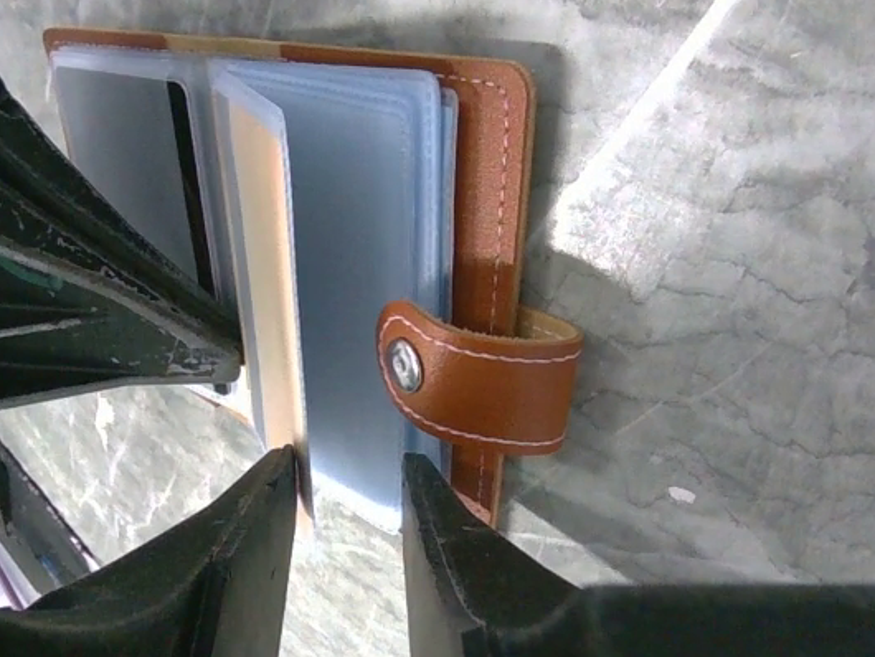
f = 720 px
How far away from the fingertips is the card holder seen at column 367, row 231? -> 4.8 cm.
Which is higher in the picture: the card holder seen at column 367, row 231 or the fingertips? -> The card holder seen at column 367, row 231.
